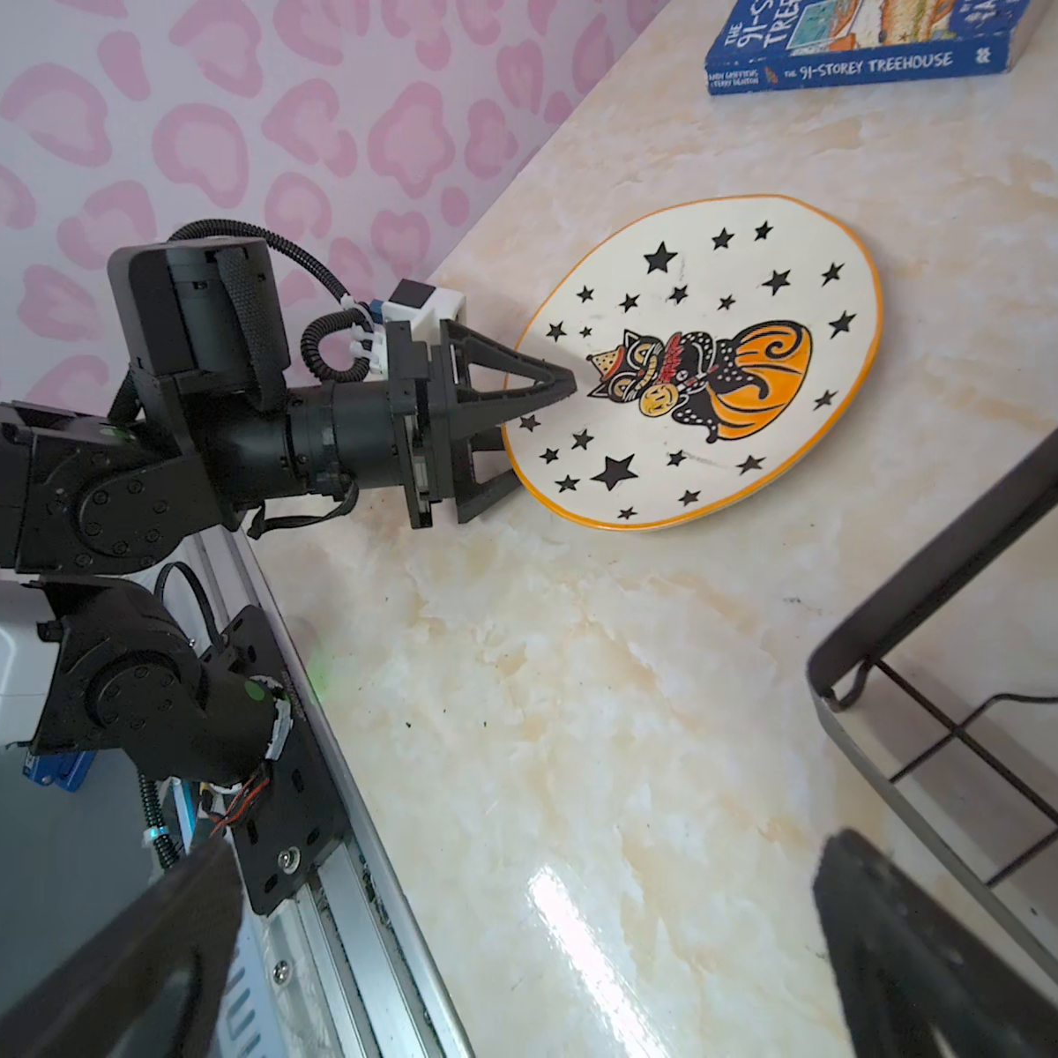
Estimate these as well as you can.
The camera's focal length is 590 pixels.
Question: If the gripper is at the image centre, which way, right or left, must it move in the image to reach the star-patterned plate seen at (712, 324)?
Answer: right

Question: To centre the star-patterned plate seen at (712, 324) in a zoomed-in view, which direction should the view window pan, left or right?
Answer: right

